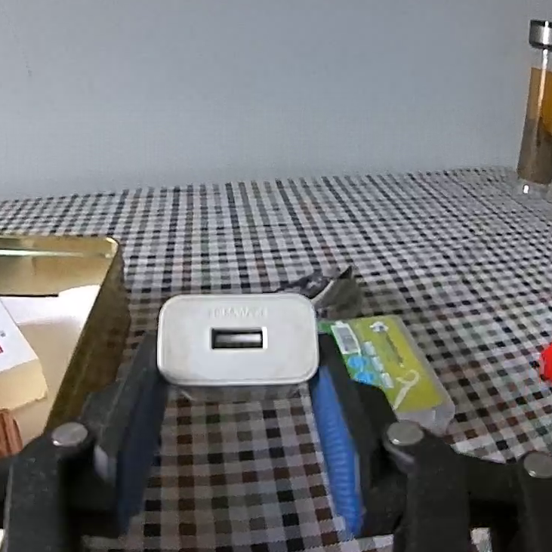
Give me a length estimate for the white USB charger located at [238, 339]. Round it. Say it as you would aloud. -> four centimetres
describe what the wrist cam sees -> The gripper is holding a white charger with a USB port facing the camera. Behind it are a green and yellow plastic pack and a crumpled dark item, with a gold tin on the left. A bottle with a metallic cap and amber and brown contents stands at the far right, near a red object that's partly cut off.
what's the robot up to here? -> holding or moving a charger
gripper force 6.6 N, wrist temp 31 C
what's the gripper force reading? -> The gripper force reads 6.6 N.
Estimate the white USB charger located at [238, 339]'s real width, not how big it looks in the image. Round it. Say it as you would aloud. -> two centimetres
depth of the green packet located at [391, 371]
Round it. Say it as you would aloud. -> twenty centimetres
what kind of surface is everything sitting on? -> A table covered with a checked cloth, with a plain pale wall behind it.
